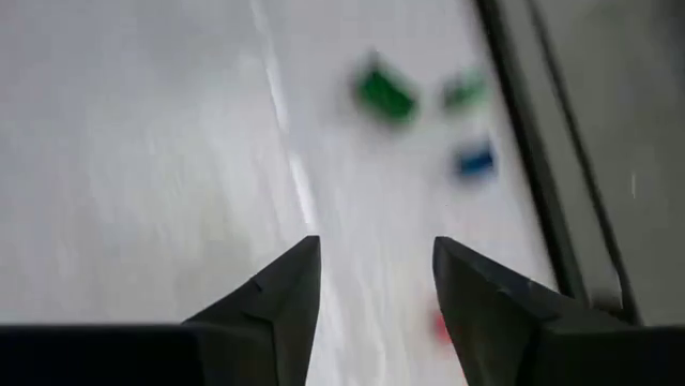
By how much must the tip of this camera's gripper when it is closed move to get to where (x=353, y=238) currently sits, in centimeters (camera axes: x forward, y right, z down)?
(21.1, 0.0, 2.3)

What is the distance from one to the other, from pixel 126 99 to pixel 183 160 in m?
0.067

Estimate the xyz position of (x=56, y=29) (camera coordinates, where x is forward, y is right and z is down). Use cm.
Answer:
(27.7, -23.0, -13.2)

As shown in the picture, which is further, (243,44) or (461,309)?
(243,44)

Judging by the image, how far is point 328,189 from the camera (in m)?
0.321

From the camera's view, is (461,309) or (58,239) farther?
(58,239)

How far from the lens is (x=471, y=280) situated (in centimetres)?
8.1

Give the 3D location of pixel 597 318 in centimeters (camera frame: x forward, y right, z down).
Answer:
(6.0, 4.4, 2.2)

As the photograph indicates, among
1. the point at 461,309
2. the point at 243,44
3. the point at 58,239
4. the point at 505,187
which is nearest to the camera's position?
the point at 461,309

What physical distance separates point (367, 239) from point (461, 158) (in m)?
0.138

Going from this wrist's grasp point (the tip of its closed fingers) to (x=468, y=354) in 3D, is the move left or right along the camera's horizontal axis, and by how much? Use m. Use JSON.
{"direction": "right", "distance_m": 0.020}

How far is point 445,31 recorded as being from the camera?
1.297ft

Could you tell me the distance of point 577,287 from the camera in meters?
0.375

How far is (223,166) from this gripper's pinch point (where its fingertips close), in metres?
0.223

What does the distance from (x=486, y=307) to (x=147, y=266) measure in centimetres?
26.7

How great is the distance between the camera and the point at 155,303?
0.867 ft

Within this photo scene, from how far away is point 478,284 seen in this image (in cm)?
7.8

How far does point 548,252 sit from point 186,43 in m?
0.424

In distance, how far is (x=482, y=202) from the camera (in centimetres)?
36.9

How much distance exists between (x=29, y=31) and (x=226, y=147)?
0.172 metres

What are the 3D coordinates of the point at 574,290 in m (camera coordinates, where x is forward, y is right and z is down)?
(0.372, 0.250, 0.104)

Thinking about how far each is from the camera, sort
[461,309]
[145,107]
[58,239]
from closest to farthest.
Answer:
1. [461,309]
2. [58,239]
3. [145,107]

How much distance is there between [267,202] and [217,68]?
12.8cm

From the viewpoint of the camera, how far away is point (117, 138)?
27.6 centimetres

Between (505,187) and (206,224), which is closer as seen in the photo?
(206,224)

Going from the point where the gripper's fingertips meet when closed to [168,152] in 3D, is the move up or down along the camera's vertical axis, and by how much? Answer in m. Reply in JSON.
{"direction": "up", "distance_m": 0.052}

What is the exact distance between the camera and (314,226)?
0.311 meters
